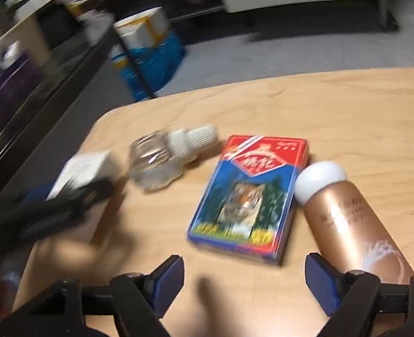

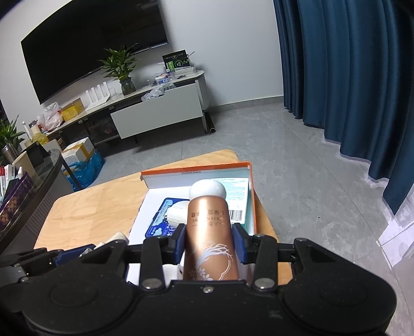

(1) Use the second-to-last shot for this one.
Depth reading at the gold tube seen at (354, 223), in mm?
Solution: Maybe 135 millimetres.
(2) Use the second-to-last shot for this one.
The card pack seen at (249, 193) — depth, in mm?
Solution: Approximately 181 millimetres.
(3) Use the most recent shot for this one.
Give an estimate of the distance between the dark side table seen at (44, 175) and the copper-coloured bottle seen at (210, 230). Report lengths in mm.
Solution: I get 752 millimetres.
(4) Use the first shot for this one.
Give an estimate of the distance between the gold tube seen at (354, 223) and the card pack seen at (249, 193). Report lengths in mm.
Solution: Estimated: 68 millimetres.
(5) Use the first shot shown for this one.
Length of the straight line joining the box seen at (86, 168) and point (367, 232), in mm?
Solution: 209 millimetres
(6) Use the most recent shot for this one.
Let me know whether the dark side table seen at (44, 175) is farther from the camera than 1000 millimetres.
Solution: No
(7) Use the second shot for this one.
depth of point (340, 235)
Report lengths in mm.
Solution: Approximately 610 millimetres.
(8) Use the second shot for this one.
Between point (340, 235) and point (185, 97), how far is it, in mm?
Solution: My estimate is 1138 millimetres.
